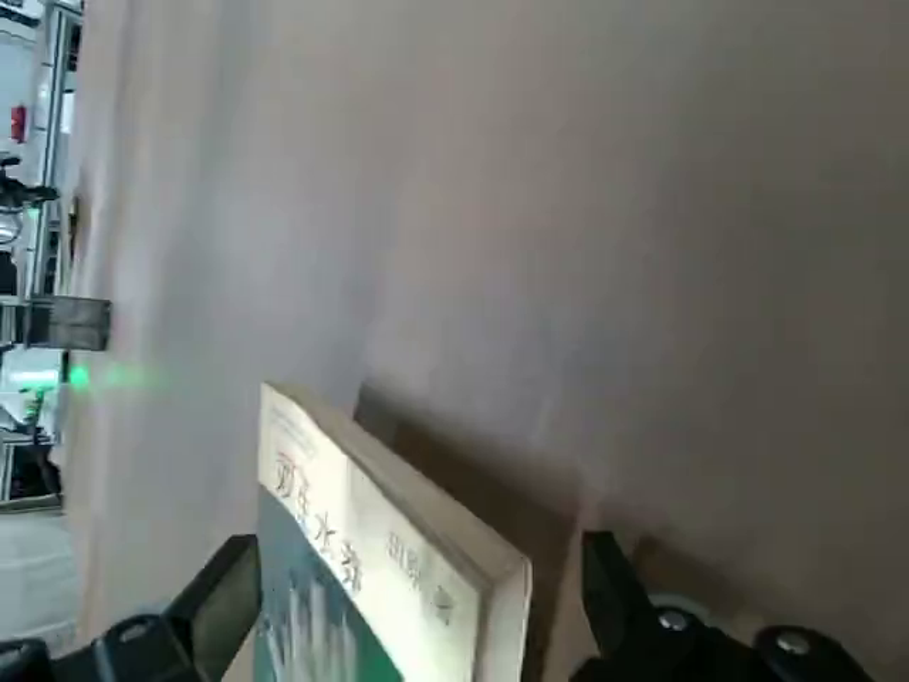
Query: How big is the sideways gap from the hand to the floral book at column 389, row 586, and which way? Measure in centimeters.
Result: That's 1.0 cm to the left.
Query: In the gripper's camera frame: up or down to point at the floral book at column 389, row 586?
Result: Shift down.
